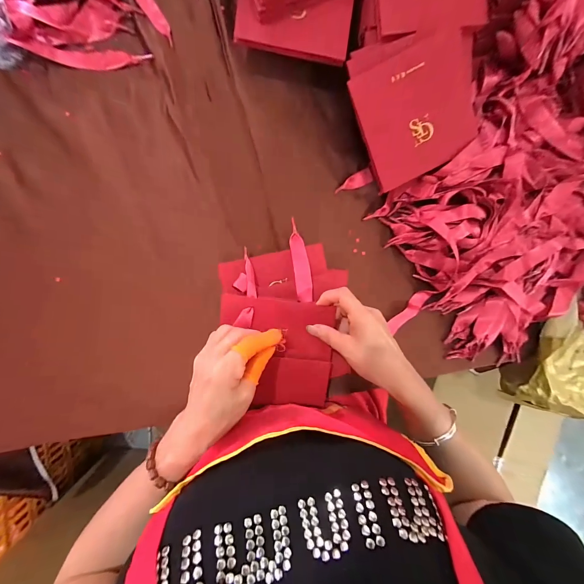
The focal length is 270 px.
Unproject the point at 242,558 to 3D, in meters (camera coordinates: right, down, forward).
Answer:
(-0.029, 0.155, 0.159)

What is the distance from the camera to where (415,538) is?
158 millimetres

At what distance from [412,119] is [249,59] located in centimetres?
23.5

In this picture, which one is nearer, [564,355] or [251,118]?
[251,118]

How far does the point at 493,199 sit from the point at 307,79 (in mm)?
302

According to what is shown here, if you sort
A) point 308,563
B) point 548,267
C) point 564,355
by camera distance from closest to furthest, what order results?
point 308,563, point 548,267, point 564,355

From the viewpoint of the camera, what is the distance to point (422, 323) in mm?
408

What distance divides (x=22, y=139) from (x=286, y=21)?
1.175 feet

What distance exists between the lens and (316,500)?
0.586 feet

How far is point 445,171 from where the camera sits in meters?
0.36

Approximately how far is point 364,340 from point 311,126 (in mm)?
311

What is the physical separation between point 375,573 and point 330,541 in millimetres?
27

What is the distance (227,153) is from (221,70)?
0.351 feet

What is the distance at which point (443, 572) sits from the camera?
14.9 cm

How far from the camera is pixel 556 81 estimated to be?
1.231 feet

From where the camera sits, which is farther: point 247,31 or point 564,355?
point 564,355

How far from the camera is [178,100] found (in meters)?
0.36

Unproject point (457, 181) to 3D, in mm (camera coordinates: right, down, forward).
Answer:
(220, -147, 364)

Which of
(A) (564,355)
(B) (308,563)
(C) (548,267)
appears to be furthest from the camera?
(A) (564,355)

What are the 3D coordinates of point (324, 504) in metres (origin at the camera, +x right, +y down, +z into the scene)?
(0.021, 0.137, 0.176)

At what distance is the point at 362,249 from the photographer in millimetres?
394

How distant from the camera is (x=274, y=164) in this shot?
390mm

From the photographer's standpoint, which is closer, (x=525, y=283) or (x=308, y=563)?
(x=308, y=563)
